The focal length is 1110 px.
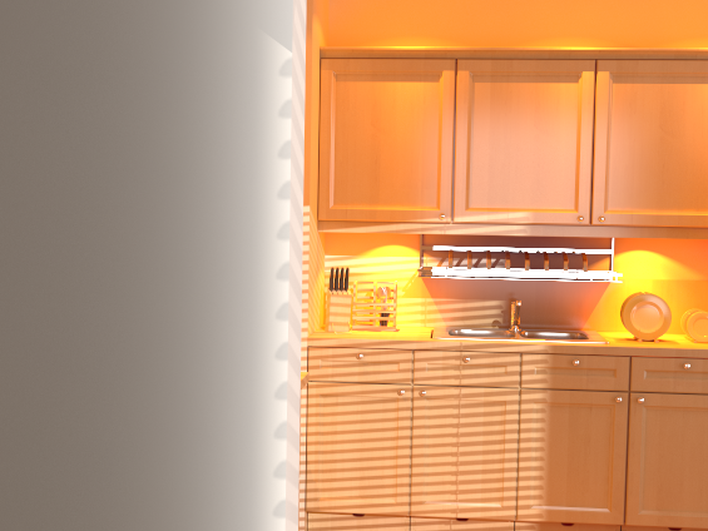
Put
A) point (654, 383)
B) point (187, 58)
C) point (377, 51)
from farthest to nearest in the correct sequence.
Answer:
1. point (377, 51)
2. point (654, 383)
3. point (187, 58)

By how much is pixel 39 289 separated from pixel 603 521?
3889 millimetres

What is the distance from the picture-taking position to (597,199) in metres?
4.85

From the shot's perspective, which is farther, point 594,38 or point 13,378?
point 594,38

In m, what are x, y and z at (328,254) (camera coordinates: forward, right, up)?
(5.30, -0.12, 0.05)

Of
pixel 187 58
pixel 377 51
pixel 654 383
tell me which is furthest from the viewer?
pixel 377 51

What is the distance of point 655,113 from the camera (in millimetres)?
4820

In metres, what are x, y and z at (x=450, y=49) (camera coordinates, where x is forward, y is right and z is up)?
(4.86, 0.42, 0.94)

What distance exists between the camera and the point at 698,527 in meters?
4.61

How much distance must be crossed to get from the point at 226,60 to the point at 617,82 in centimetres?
396

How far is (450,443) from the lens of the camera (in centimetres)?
469

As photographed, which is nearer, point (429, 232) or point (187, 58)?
point (187, 58)

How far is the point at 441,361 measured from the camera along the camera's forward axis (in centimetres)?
467

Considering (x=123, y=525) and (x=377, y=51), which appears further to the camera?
(x=377, y=51)

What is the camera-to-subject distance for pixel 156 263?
1141 millimetres

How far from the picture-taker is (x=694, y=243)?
16.9ft

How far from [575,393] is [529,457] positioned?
0.33 meters

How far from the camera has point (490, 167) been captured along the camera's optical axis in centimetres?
489

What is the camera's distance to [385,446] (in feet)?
15.5

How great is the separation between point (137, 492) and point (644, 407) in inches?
148

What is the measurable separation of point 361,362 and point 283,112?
363 centimetres

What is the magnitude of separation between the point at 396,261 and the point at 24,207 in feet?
13.6

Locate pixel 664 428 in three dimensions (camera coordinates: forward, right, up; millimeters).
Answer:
(4611, 1290, -680)
